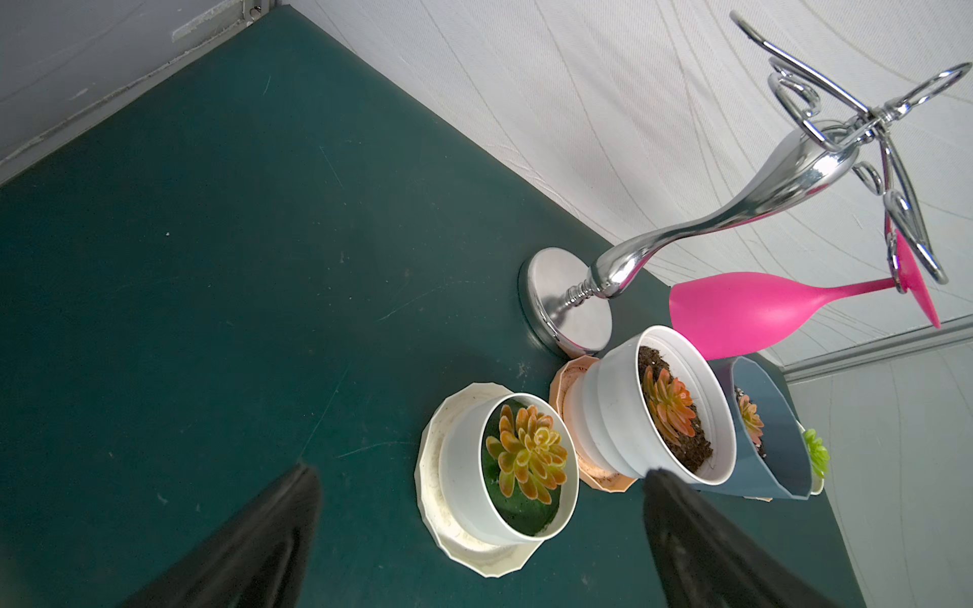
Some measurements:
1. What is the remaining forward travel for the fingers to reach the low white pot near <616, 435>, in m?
Estimated 0.149 metres.
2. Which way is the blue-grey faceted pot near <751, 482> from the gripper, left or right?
For the blue-grey faceted pot near <751, 482>, it's right.
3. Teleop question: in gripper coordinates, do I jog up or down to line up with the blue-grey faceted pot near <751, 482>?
Go down.
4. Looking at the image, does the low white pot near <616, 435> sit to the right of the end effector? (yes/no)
Yes.
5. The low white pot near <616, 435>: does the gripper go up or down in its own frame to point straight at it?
Move down.
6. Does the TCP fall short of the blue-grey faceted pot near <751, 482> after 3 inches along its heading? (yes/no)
Yes.
